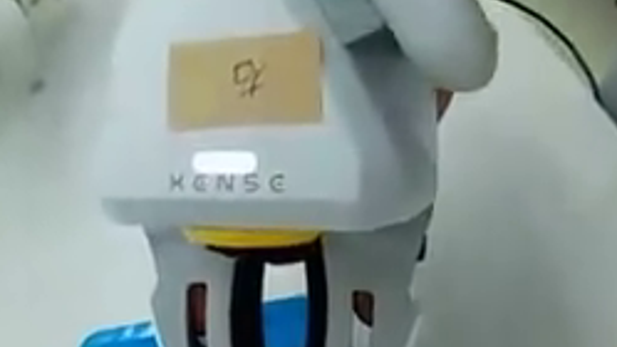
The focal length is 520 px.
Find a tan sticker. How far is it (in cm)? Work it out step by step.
Pixel: (246, 80)
Edges: (170, 84), (321, 76)
Apparent span = √((321 − 170)² + (84 − 76)²) = 151 px
Physical span ≈ 2.5 cm
Distance = focal length × physical span ÷ apparent span = 520 × 2.5 ÷ 151 = 8.6 cm
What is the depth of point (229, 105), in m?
0.08
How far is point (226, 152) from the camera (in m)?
0.08
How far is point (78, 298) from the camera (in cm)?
31.4
